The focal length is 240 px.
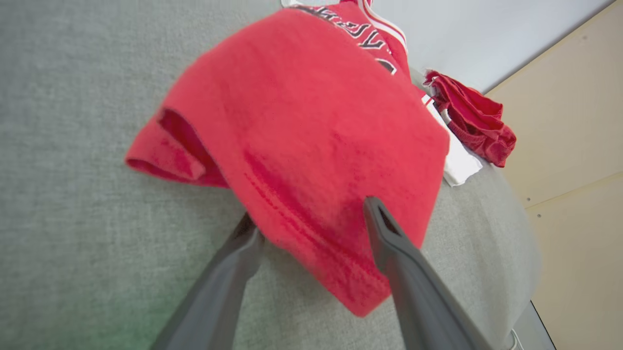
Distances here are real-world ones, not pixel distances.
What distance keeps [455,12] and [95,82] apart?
95.4 cm

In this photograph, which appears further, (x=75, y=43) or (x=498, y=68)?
(x=498, y=68)

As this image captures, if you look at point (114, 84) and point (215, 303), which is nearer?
point (215, 303)

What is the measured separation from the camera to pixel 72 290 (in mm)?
69

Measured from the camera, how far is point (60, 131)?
0.086 m

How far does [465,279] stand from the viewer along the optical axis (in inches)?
7.51

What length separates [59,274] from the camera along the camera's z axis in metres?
0.069

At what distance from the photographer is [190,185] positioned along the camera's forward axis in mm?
102

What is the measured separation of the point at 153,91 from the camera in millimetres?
114

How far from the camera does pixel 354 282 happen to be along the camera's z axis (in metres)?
0.101

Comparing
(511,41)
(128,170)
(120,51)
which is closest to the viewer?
(128,170)

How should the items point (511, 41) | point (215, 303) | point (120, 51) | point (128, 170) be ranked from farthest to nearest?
point (511, 41) → point (120, 51) → point (128, 170) → point (215, 303)

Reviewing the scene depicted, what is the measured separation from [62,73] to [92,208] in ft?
0.206

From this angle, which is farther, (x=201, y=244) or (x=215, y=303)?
(x=201, y=244)

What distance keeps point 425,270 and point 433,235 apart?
0.145 meters

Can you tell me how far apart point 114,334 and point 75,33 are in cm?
13.2

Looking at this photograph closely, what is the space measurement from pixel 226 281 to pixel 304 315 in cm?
5.8

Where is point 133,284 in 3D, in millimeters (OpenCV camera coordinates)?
(-59, 39, 78)

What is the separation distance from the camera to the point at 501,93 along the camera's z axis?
3.690 feet

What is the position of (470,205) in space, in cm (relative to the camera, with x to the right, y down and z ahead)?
(18.0, 4.1, 26.2)

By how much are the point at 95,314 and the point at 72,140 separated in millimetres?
62

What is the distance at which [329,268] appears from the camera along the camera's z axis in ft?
0.326

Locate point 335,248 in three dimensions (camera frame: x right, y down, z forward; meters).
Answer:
(0.011, 0.034, 0.101)
